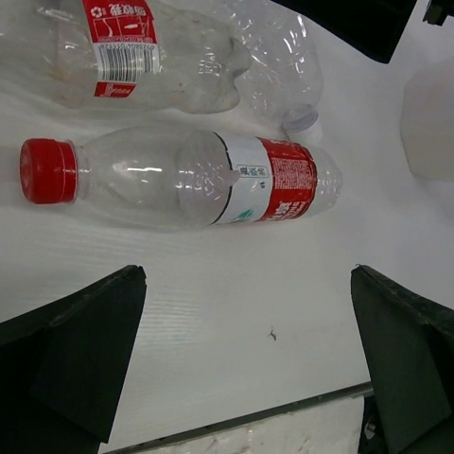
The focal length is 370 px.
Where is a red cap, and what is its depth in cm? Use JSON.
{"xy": [48, 161], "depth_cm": 16.9}
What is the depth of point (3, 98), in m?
0.191
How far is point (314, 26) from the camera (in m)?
0.361
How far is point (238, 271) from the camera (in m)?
0.315
